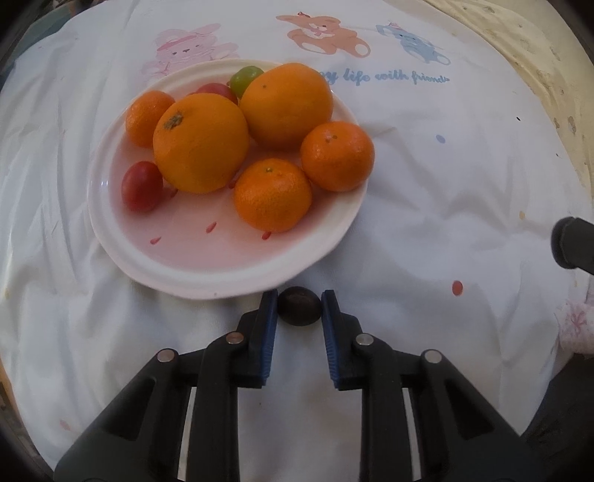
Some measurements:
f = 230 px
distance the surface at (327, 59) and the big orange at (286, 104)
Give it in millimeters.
around 131 millimeters
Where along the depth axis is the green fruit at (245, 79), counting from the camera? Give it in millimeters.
around 141 millimeters
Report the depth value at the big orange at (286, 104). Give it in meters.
around 0.12 meters
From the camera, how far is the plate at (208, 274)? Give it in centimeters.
around 11 centimeters
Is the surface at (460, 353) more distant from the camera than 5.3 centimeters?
yep
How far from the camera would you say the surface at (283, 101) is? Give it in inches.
around 5 inches
